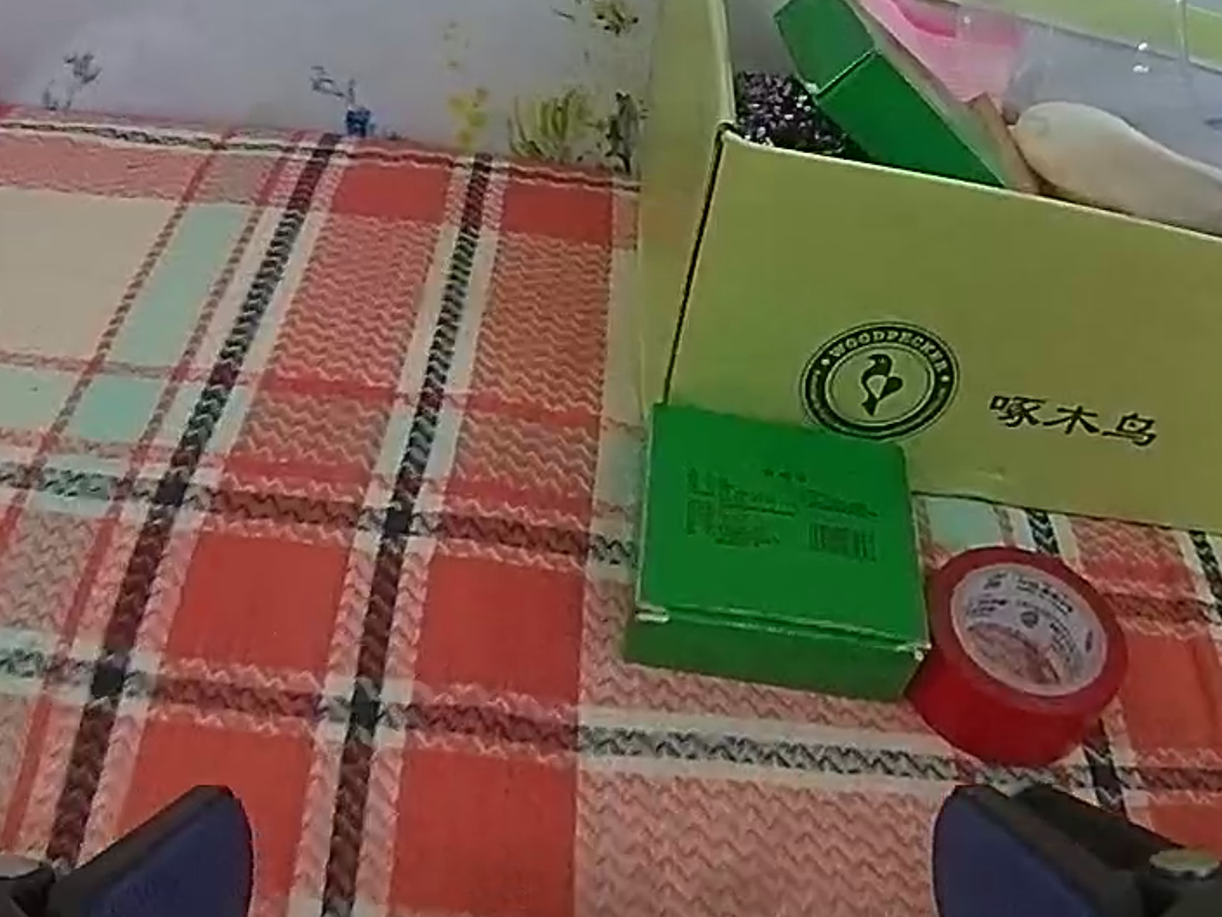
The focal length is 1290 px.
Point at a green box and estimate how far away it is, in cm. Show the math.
Position in the image: (776, 539)
Opposite edges: (641, 531), (920, 573)
Apparent size = sqrt((920 - 641)**2 + (573 - 531)**2) = 282 px
Real size ~ 5.9 cm
Depth = focal length * real size / apparent size = 1290 * 5.9 / 282 = 27.0 cm
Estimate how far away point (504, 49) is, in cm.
39.3
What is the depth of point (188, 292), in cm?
32.4
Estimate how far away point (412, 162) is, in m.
0.390
